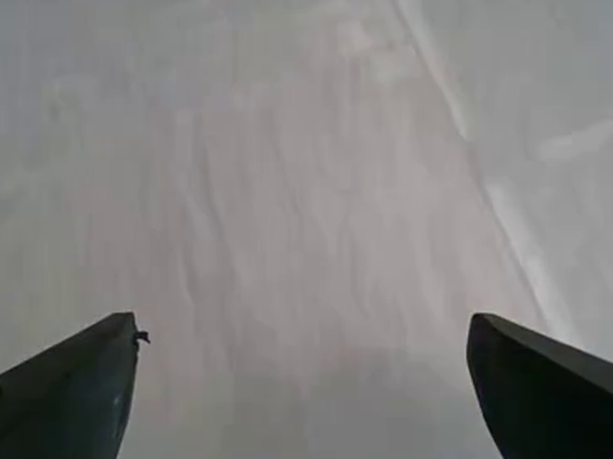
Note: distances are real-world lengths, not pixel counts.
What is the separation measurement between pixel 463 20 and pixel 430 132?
48 millimetres

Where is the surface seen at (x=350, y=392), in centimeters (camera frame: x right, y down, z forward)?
(1.4, 5.5, 18.1)

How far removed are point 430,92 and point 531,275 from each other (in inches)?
2.95

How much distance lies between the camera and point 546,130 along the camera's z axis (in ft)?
0.646

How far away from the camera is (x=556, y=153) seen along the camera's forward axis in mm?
194

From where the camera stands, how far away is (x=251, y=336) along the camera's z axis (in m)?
0.189

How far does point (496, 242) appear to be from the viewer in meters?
0.189

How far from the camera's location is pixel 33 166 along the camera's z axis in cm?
21.7

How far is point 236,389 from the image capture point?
0.606 ft

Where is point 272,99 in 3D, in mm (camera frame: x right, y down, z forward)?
(-14, -51, 212)

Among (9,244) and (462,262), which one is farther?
(9,244)

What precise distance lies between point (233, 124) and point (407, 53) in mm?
72

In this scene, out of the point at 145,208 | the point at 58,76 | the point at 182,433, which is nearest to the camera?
the point at 182,433

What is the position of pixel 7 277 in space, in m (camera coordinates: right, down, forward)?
(-0.122, 0.019, 0.205)

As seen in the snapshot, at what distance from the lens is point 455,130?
0.201 metres

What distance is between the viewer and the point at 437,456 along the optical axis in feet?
0.567

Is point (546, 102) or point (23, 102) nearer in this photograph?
point (546, 102)

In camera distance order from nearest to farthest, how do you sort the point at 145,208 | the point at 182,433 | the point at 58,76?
the point at 182,433 < the point at 145,208 < the point at 58,76

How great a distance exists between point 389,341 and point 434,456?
0.126 feet

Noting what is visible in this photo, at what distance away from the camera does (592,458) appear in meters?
0.077

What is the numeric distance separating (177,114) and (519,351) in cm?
16.6

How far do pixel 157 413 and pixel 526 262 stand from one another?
138 millimetres
